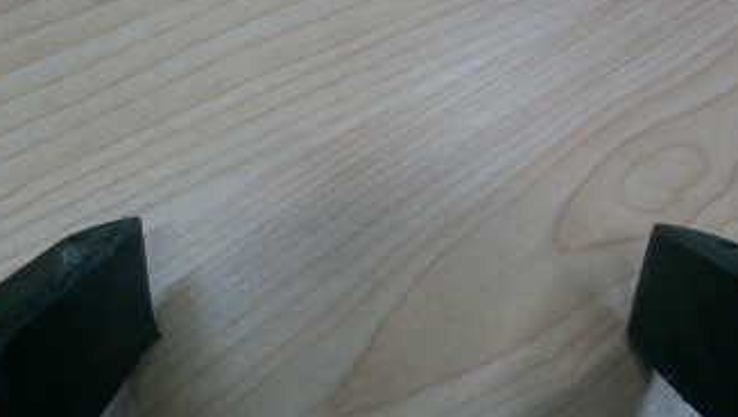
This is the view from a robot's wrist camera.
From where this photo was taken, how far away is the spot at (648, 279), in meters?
About 0.084 m.
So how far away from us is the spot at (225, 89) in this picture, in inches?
About 4.8 in.
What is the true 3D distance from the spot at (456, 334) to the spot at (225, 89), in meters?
About 0.079 m.
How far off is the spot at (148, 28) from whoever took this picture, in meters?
About 0.129 m.
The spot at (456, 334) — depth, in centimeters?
About 9.7 cm.
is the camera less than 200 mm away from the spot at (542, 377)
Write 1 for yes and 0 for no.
1
